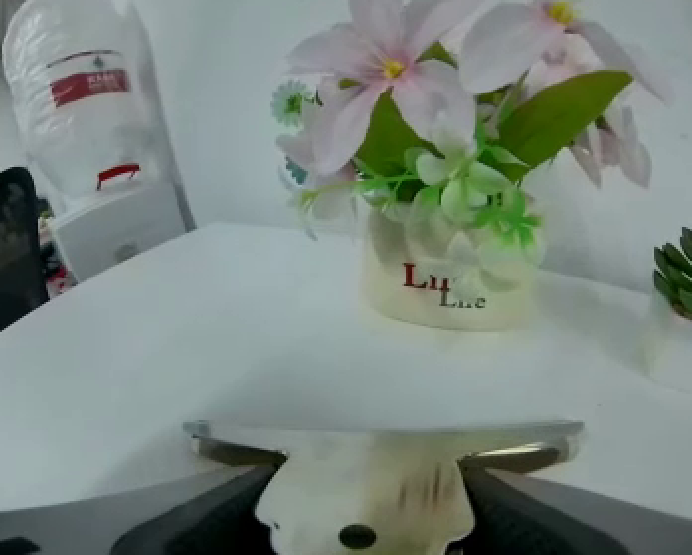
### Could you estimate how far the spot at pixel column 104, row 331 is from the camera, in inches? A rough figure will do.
9 inches

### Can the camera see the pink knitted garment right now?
No

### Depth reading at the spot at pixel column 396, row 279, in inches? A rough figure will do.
7 inches

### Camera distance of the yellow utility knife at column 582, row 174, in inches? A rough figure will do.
No yellow utility knife in view, so I can't say.

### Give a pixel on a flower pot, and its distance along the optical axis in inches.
column 450, row 291, 7 inches

